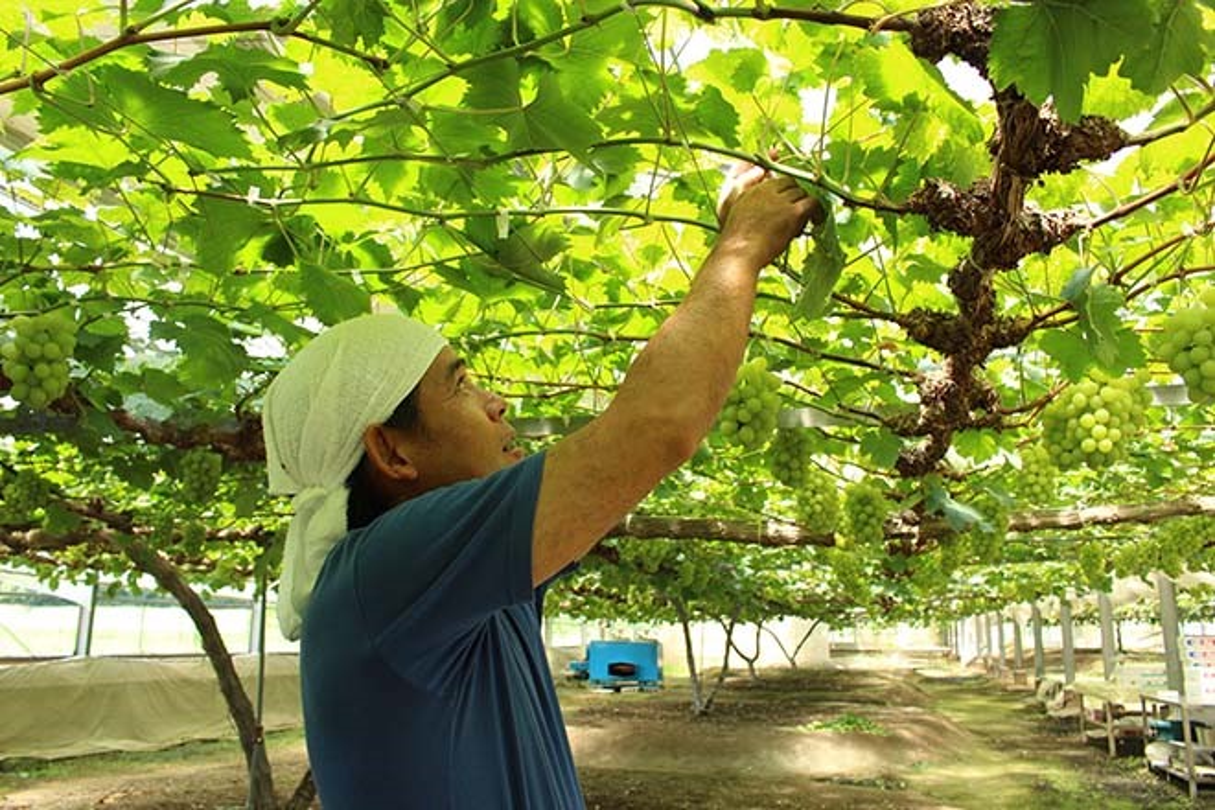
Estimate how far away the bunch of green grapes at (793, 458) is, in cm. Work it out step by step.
Edge pixels: (790, 428), (790, 487)
Real span ~ 24.3 cm
Span in the image = 487 - 428 = 59 px
Focal length ~ 980 px
Depth = focal length * real span / span in the image = 980 * 24.3 / 59 = 403.6 cm
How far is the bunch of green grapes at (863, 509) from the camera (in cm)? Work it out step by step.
Edge pixels: (865, 482), (865, 543)
Real span ~ 32.9 cm
Span in the image = 543 - 482 = 61 px
Depth = focal length * real span / span in the image = 980 * 32.9 / 61 = 528.6 cm
